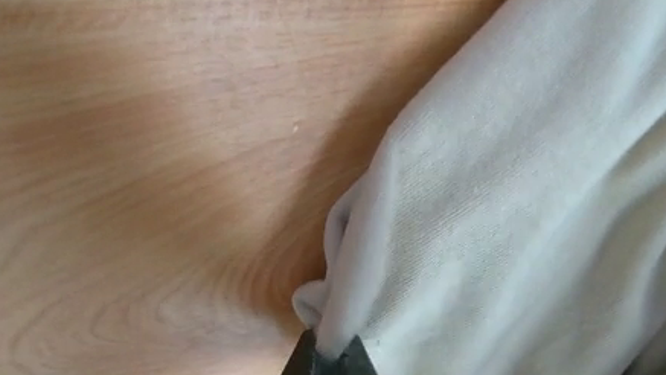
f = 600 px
depth of the cloth at column 570, row 243
Answer in cm.

About 15.3 cm.

I need to center on the cloth at column 570, row 243. Shift left or right?

Right.

